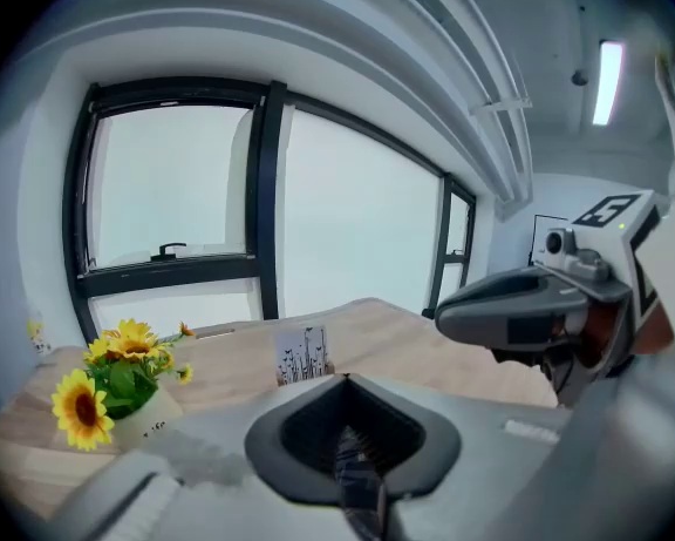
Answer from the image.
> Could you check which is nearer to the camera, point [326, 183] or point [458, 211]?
point [326, 183]
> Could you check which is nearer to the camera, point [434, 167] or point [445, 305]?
point [445, 305]
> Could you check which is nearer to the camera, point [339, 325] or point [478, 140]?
point [339, 325]
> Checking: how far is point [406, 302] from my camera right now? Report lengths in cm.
150.2
